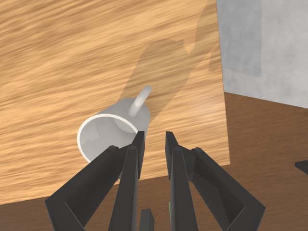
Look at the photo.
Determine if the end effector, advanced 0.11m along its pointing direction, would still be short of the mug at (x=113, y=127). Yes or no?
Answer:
no
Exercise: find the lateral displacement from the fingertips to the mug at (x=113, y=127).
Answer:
It comes to 77mm to the left.
